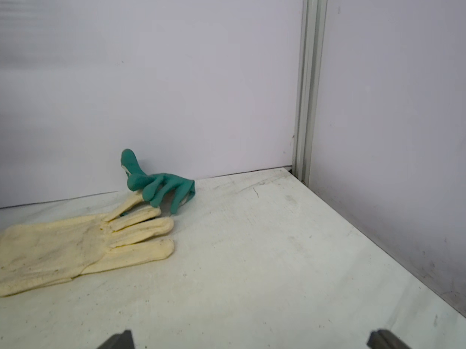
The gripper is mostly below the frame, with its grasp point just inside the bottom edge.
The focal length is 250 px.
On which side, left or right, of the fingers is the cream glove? left
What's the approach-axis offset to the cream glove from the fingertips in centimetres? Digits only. 19.2
